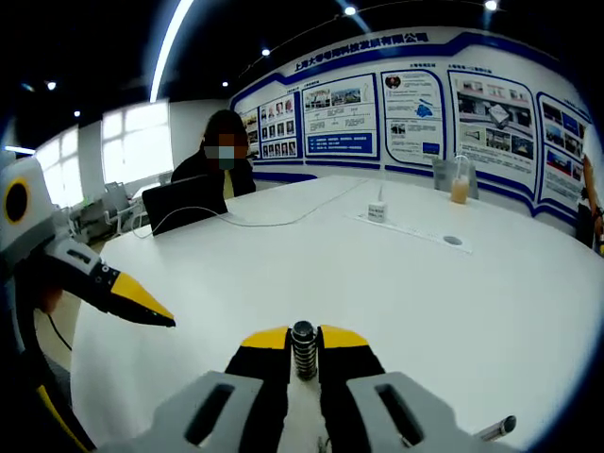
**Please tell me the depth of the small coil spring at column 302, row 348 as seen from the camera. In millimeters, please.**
About 102 mm.

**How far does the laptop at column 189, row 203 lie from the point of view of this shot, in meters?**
It's roughly 0.456 m from the lens.

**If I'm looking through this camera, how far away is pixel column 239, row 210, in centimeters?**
Looks like 53.1 cm.

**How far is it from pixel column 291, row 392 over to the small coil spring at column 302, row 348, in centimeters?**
They're about 4.8 cm apart.

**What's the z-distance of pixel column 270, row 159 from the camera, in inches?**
133.8 in from the camera.

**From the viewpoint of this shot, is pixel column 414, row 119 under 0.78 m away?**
no

